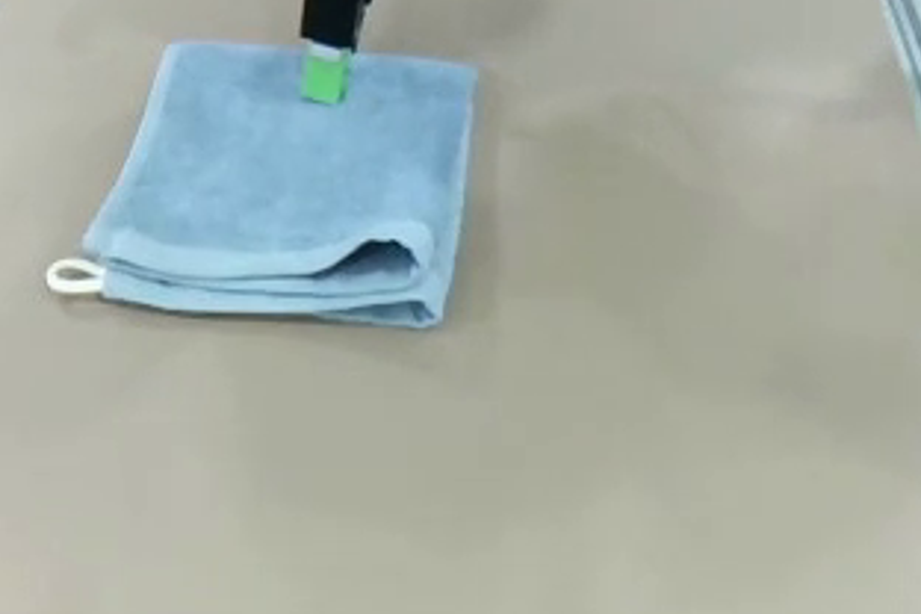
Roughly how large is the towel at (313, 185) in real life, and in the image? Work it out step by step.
Actual size ≈ 18.0 cm
Endpoints: (121, 171), (463, 196)
Size in pixels = √((463 - 121)² + (196 - 171)²) = 343 px
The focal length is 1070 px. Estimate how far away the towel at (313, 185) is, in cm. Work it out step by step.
Distance = focal length × actual size / size in pixels = 1070 × 18.0 / 343 = 56.2 cm
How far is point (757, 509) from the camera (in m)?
0.44
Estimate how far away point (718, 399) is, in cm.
46.9
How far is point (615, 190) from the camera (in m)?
0.54
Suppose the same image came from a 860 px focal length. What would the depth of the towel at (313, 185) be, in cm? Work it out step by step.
Distance = focal length × actual size / size in pixels = 860 × 18.0 / 343 = 45.1 cm
